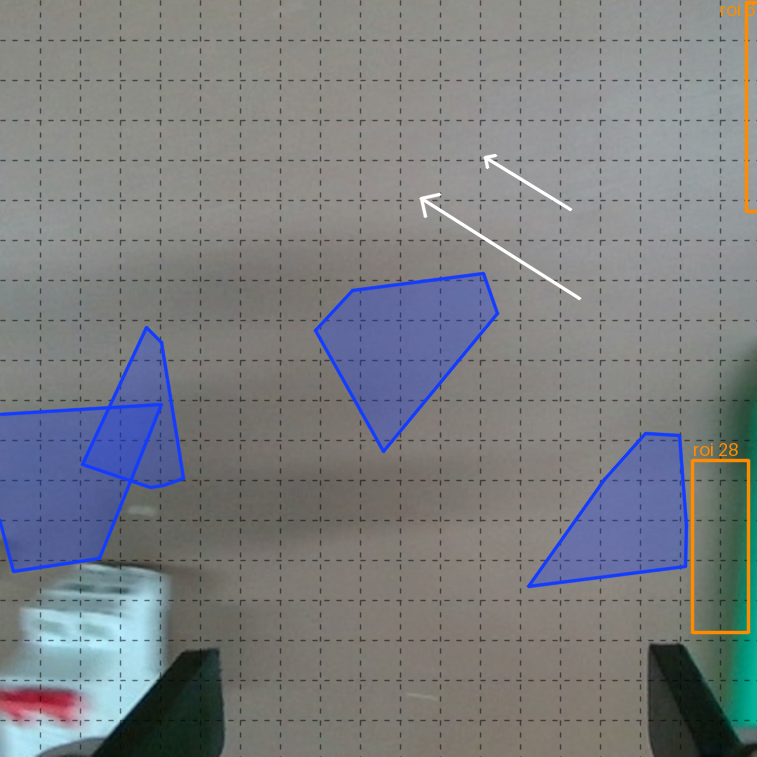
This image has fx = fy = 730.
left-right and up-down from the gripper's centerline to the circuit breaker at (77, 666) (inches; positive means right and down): -5.8, 2.4
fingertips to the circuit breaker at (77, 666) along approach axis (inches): 4.5
